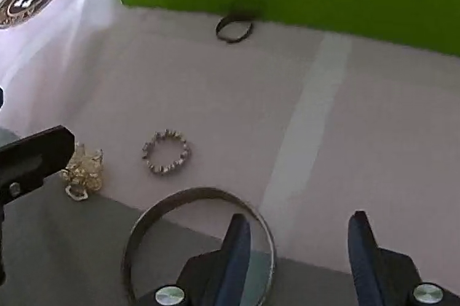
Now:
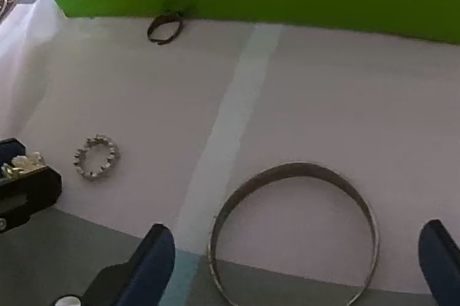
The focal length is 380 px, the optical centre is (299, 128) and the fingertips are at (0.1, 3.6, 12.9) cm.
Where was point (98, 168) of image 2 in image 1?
[170, 163]
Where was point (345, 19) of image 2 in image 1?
[413, 38]
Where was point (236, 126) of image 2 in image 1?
[313, 134]
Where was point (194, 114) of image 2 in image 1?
[269, 117]
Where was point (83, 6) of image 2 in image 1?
out of view
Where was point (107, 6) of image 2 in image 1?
out of view
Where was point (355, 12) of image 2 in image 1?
[423, 32]
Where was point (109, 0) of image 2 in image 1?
out of view
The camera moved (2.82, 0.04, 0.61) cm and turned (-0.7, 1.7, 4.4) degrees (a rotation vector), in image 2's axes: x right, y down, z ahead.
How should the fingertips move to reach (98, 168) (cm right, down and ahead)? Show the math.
Match in image 1: (170, 163)
Lens distortion: too large to triangulate
Depth ≈ 15.3 cm
Right of the camera ≈ -9.0 cm
Down from the camera ≈ 1.8 cm
From the fingertips = (right, down, depth) - fingertips = (-9.0, 1.8, 15.3) - (0.1, 3.6, 12.9) = (-9.1, -1.8, 2.4) cm
Would the fingertips close on that exact spot? no
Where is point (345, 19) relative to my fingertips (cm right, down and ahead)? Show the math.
Match in image 1: (413, 38)
Lens distortion: too large to triangulate
Depth ≈ 18.5 cm
Right of the camera ≈ 2.3 cm
Down from the camera ≈ -5.5 cm
From the fingertips = (right, down, depth) - fingertips = (2.3, -5.5, 18.5) - (0.1, 3.6, 12.9) = (2.2, -9.1, 5.6) cm
Would the fingertips close on that exact spot? no
